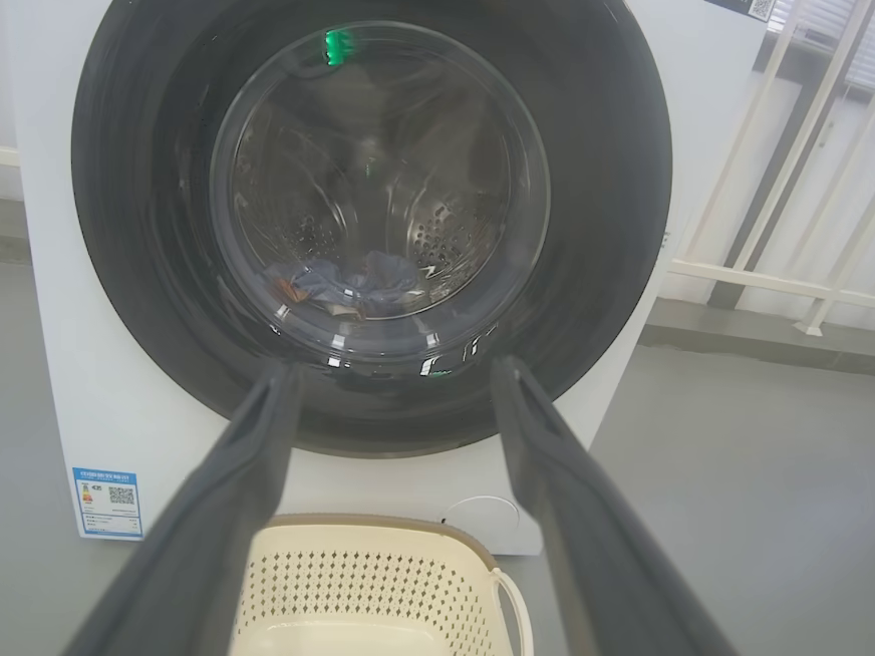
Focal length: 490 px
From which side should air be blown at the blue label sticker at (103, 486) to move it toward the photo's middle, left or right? left
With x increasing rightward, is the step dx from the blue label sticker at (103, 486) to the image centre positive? yes
